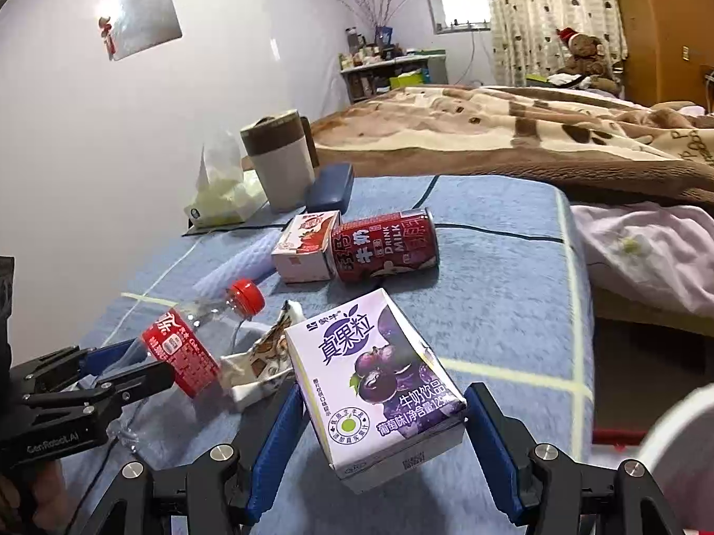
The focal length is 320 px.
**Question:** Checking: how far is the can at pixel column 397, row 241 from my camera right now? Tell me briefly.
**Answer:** 24.5 cm or so.

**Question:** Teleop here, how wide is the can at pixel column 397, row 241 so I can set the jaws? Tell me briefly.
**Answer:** roughly 4.9 cm

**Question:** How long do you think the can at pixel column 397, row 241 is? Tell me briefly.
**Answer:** Best guess, 8.2 cm.

